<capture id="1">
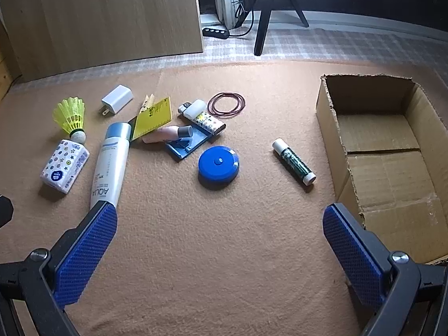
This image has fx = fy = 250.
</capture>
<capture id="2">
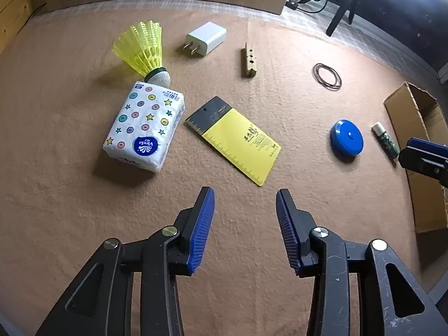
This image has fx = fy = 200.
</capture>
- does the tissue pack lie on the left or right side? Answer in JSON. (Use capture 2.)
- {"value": "left"}
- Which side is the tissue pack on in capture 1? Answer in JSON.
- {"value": "left"}
